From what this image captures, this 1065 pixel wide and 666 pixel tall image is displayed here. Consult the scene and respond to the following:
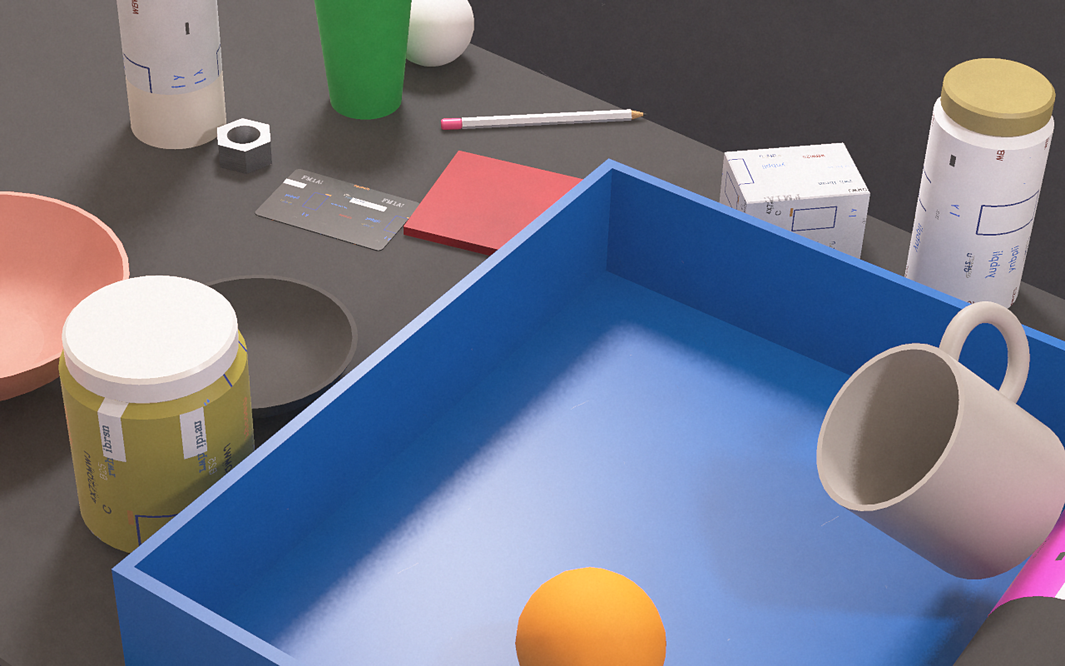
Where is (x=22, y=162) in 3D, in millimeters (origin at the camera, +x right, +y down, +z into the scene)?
(-315, -105, 1283)

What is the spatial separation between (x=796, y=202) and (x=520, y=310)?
7.02 inches

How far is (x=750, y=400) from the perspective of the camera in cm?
112.0

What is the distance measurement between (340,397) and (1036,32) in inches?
23.56

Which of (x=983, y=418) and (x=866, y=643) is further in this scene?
(x=866, y=643)

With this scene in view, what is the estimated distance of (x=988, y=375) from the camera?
1.082 meters

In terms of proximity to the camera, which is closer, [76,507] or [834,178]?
[76,507]

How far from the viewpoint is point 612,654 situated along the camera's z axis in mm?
901

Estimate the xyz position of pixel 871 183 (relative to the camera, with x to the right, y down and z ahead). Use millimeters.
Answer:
(247, -109, 1512)

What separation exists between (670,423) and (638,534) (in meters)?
0.087

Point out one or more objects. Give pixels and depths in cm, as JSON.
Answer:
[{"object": "box", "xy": [800, 192], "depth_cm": 119.1}, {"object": "pencil", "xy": [539, 119], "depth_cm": 132.7}]

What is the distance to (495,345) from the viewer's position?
1.124 meters

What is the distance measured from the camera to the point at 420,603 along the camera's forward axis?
3.270 feet

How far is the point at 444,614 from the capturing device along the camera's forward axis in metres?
0.991

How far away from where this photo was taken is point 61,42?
4.576 feet

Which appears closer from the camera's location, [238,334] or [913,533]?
[913,533]

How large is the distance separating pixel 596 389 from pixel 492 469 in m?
0.086

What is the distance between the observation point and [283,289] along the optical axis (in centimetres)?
115.1
